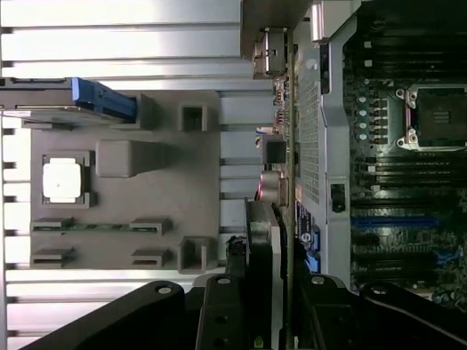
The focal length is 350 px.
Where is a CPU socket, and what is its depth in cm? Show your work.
Pixel: (441, 112)
Edge pixels: (438, 84), (438, 150)
Span in the image = 150 - 84 = 66 px
True span ≈ 7.3 cm
Distance from the camera = focal length * true span / span in the image = 350 * 7.3 / 66 = 38.7 cm
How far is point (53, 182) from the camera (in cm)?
38.5
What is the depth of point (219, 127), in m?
0.40
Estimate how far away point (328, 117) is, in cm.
24.6
